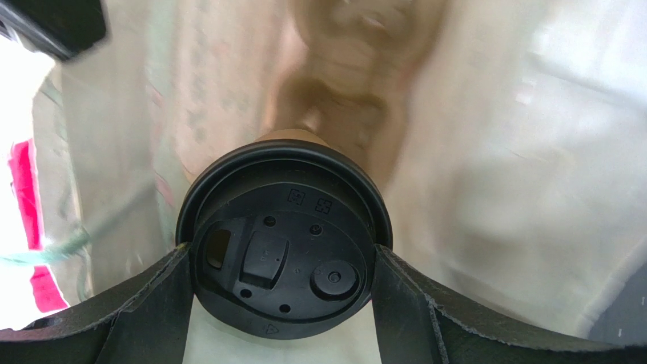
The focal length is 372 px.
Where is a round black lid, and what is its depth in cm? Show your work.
Location: (286, 246)
Edges: (251, 144), (320, 331)
Apparent size = √((320 − 251)² + (331 − 144)²) = 199 px
True size ≈ 7.9 cm
Depth = focal length × true size ÷ apparent size = 372 × 7.9 ÷ 199 = 14.8 cm
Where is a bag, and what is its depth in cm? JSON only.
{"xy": [507, 178], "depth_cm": 21.8}
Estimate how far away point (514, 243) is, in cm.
23.1
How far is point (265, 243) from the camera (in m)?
0.136
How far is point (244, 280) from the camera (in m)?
0.142
